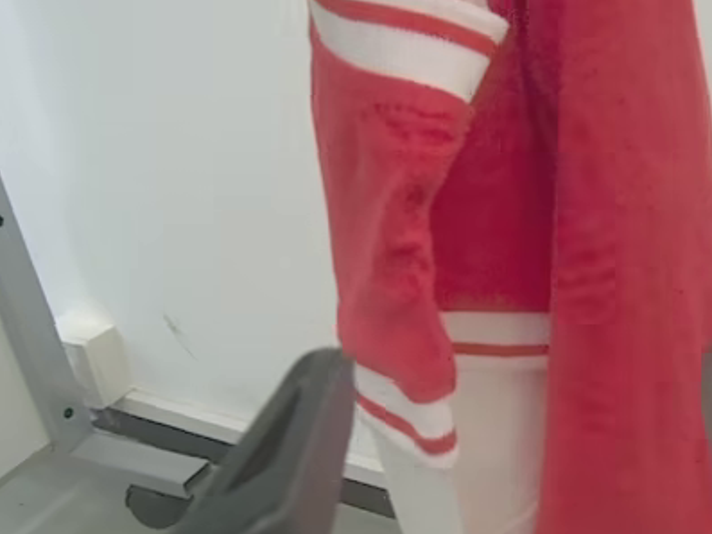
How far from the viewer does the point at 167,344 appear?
3.291 ft

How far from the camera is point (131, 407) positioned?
1.057m

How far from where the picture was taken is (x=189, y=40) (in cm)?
81.2

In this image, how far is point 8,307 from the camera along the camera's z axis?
0.933 meters
